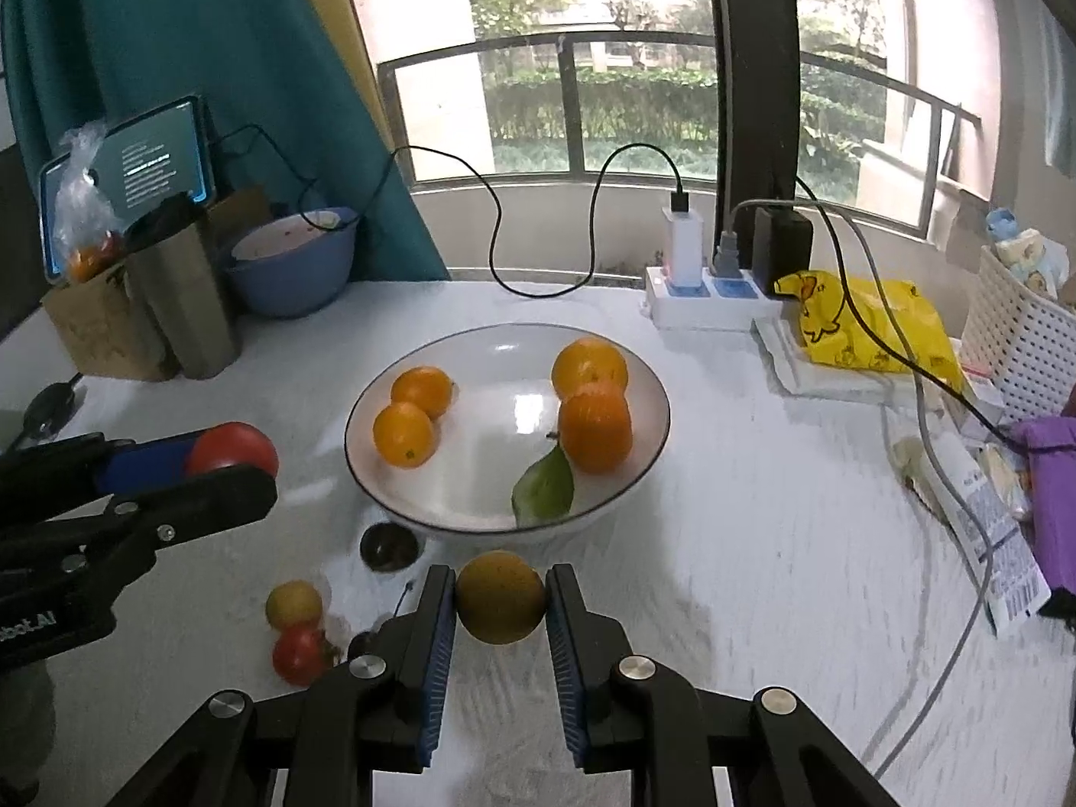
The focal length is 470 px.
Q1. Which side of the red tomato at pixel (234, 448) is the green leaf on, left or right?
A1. right

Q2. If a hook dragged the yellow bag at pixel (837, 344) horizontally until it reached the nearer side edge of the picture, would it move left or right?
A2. right

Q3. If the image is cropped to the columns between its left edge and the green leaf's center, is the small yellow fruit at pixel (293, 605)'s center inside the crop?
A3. yes

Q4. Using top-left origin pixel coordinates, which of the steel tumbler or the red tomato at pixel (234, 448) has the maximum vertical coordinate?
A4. the red tomato

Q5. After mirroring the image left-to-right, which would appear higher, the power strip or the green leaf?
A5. the power strip

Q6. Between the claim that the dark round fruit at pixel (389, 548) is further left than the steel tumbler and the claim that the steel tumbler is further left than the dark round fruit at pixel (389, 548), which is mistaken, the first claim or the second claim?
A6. the first claim

